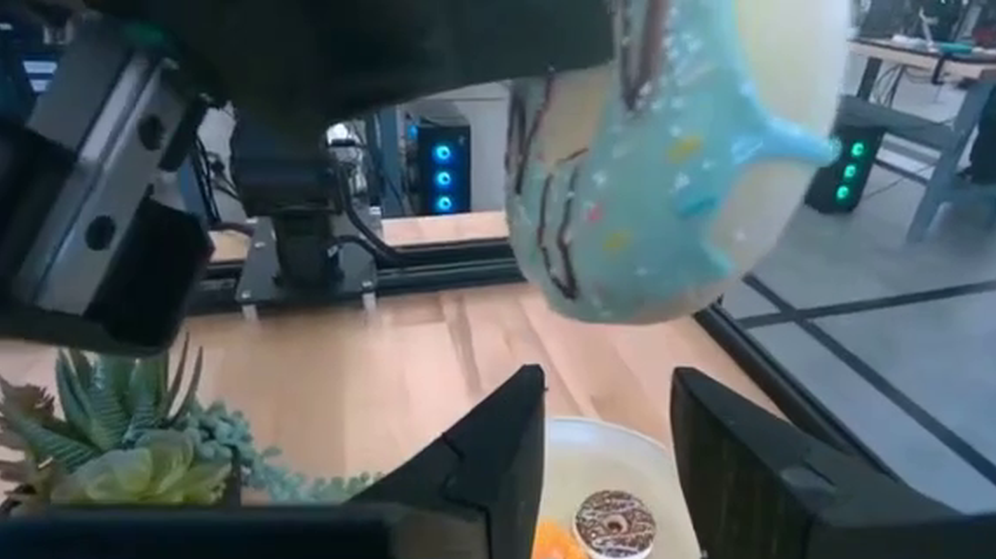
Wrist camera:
Which side edge, left or right, could the plant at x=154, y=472 reach only after the longer sideways trip?
[a] left
[b] right
[b] right
From the wrist camera's view, on which side of the gripper, right or left, could another object sit while sharing the plant's side?
[a] right
[b] left
[b] left
